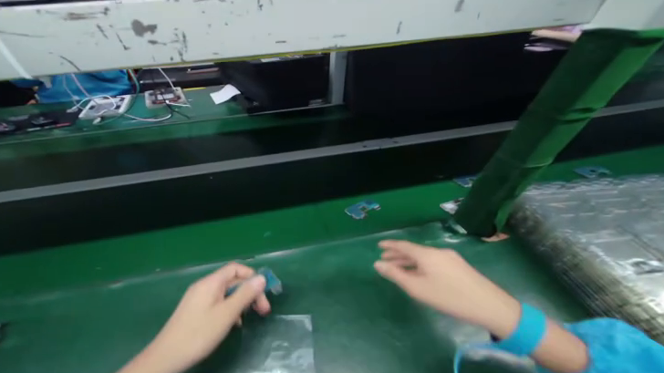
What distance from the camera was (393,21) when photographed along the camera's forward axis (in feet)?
0.701

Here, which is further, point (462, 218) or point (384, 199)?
point (384, 199)

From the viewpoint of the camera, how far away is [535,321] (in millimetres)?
312

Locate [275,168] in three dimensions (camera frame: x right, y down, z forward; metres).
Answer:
(-0.210, -0.087, 1.023)

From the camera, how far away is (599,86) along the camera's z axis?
303 millimetres

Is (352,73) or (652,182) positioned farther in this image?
(352,73)

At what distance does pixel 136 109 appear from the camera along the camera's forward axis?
2.936 ft

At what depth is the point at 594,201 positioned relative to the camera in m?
0.551

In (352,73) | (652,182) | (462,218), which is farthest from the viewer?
(352,73)

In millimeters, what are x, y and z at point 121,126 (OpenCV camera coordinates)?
(-675, -255, 816)

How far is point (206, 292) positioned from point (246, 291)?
44mm

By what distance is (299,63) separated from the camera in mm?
855

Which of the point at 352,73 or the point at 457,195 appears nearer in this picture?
the point at 457,195

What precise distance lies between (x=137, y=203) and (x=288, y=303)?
0.742 metres

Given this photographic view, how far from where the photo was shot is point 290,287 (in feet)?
1.523

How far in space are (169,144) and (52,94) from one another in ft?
2.522

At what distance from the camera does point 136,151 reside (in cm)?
123.4

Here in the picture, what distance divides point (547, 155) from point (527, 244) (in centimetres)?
24.8

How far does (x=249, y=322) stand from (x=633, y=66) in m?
0.560

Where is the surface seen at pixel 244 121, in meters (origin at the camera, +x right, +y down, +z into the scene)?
(-0.301, -0.292, 0.924)

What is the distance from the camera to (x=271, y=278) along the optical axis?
34.8 cm

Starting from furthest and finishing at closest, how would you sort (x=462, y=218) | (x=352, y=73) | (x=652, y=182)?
(x=352, y=73) → (x=652, y=182) → (x=462, y=218)

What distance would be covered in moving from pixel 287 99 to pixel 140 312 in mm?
798
